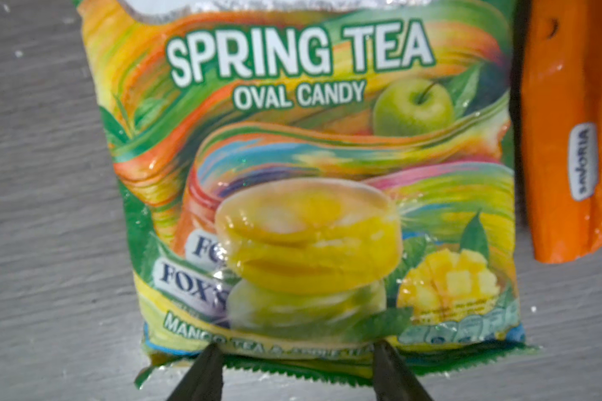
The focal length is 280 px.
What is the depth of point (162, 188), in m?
0.08
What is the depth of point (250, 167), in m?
0.08
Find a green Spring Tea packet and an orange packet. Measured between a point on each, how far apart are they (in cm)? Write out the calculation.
Green Spring Tea packet: at (302, 165), depth ≈ 7.8 cm
Orange packet: at (574, 134), depth ≈ 9.1 cm
Gap across the image ≈ 8.8 cm
Depth gap = 9.1 − 7.8 = 1.3 cm
Distance = √(gap across the image² + depth gap²) = √(8.8² + 1.3²) = 8.9 cm
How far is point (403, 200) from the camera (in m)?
0.08
